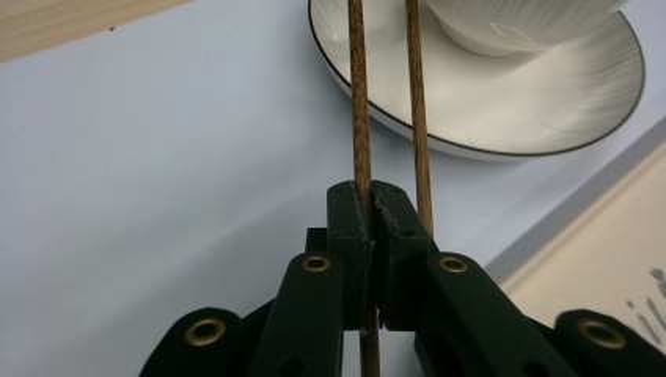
Prompt: For this image, determine the depth of the white plate at (552, 118). In cm, please.
Response: 18.3

Prompt: For this image, determine the depth of the surface at (253, 248). In cm, please.
Response: 14.8

Prompt: Check whether the distance from the camera to the surface at (131, 46) exceeds 8 centimetres.
Response: Yep

Prompt: Would you say the surface at (314, 285) sits under 10 centimetres away from the camera?
Response: Yep

Prompt: For this image, determine the depth of the surface at (376, 286). In cm, please.
Response: 8.6

Prompt: distance camera the surface at (391, 341)
In cm, please.
Response: 12.3

Prompt: For this image, determine the depth of the surface at (512, 222). In cm, please.
Response: 16.3

Prompt: Estimate the camera's range to the surface at (330, 16). In cm, please.
Response: 19.5

